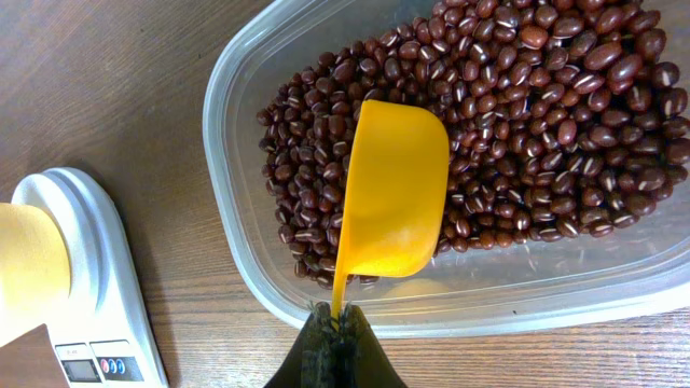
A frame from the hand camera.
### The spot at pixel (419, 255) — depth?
11.0 centimeters.

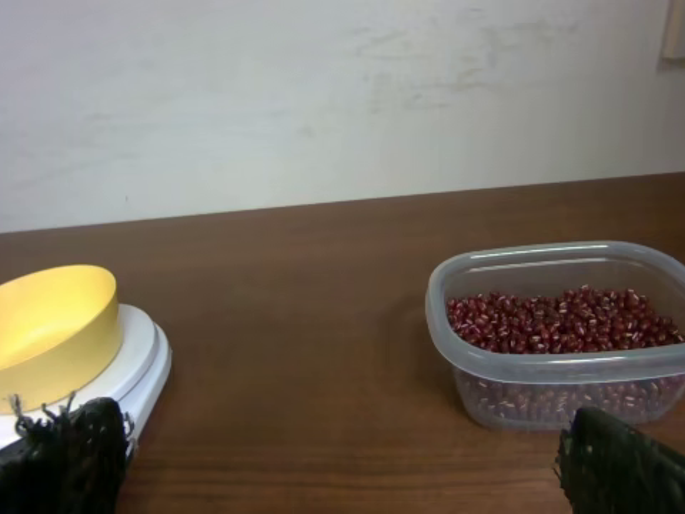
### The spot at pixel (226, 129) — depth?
59.0 centimeters.

